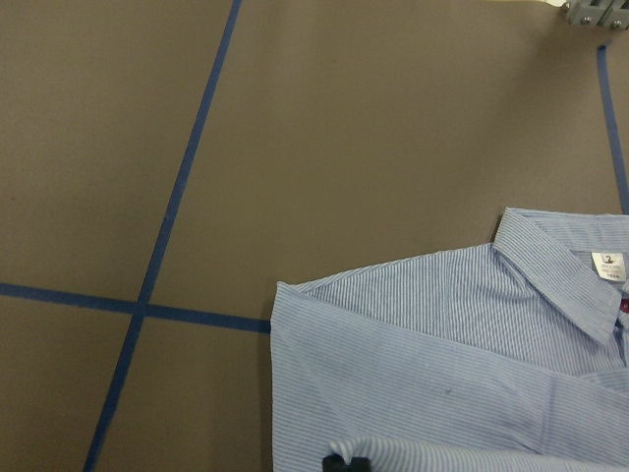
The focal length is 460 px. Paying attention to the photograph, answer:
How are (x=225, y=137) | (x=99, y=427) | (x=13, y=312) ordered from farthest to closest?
(x=225, y=137) → (x=13, y=312) → (x=99, y=427)

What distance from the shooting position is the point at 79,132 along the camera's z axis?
1.432 ft

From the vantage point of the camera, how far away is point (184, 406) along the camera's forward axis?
33.0 centimetres

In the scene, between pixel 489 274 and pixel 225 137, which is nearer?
pixel 489 274

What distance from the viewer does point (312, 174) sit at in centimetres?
41.6

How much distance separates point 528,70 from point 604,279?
0.23 meters

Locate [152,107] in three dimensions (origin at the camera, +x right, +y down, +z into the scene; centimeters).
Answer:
(-15.9, -12.9, 45.0)

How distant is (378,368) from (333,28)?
363 millimetres

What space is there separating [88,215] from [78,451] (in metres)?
0.19

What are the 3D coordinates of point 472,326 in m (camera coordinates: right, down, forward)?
(0.121, 0.068, 0.352)

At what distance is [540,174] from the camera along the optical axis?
1.370ft

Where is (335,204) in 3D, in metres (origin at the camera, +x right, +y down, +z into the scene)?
(0.018, -0.031, 0.403)

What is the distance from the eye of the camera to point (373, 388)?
1.087 feet

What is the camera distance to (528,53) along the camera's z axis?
0.48m

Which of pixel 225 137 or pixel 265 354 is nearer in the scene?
pixel 265 354

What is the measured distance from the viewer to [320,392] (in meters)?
0.33

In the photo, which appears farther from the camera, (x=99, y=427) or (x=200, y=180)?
(x=200, y=180)

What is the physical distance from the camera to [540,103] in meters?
0.45

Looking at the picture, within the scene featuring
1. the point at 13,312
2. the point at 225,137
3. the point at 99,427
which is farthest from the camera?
the point at 225,137

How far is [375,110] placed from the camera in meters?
0.45

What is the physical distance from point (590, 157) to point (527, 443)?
0.27 meters

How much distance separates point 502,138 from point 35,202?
43.1 centimetres

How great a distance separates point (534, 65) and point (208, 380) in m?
0.44
